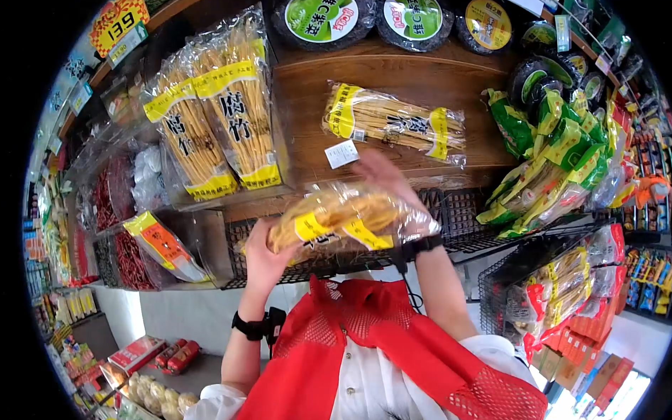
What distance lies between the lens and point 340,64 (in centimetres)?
41.9

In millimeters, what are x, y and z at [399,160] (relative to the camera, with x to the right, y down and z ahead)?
(159, -127, 531)

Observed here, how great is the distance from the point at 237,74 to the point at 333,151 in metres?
0.304

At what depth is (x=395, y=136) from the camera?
0.493 m

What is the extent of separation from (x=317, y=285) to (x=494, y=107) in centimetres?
75.4

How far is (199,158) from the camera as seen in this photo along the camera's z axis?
42.0cm

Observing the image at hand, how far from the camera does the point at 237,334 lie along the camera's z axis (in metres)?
0.291

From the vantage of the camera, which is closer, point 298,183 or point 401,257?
point 401,257

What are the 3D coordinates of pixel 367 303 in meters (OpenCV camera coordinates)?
(0.067, 0.209, 0.454)

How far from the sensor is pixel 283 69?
0.412m

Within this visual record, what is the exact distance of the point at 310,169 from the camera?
549 mm

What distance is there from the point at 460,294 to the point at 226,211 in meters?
0.728

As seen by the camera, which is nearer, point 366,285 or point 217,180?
point 217,180

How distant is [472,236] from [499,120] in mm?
413

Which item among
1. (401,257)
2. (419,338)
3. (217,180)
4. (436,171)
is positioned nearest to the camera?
(419,338)

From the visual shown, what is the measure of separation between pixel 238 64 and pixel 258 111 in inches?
4.18

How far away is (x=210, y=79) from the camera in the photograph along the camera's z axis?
29.9cm

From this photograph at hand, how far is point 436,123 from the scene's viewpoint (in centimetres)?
48.9

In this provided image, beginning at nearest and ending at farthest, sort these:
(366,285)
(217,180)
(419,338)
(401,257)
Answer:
(419,338)
(401,257)
(217,180)
(366,285)

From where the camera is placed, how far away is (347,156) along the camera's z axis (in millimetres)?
537

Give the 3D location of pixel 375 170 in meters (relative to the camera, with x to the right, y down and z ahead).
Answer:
(0.076, -0.078, 0.423)

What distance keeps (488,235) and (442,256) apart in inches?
20.04
